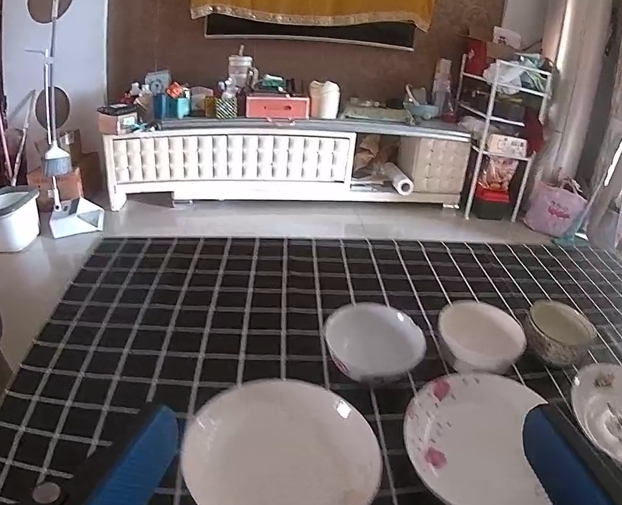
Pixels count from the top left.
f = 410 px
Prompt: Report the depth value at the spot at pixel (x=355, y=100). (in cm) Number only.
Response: 186.7

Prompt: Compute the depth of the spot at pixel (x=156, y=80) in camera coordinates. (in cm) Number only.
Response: 182.5

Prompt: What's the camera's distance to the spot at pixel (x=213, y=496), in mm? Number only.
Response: 292

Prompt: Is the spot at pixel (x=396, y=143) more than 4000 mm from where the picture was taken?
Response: no

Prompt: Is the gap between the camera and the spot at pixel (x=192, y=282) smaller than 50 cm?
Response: no

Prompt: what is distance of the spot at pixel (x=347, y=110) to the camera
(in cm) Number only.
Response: 182.3

